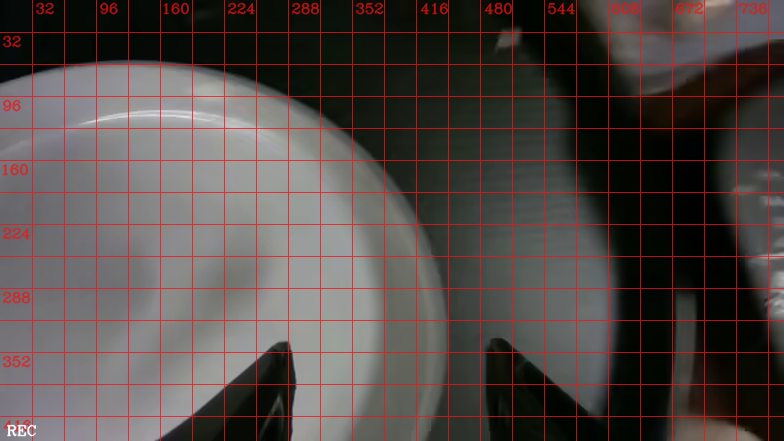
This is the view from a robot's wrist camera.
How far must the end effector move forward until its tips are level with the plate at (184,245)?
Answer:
5.4 cm
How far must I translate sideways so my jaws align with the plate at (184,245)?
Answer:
7.4 cm left
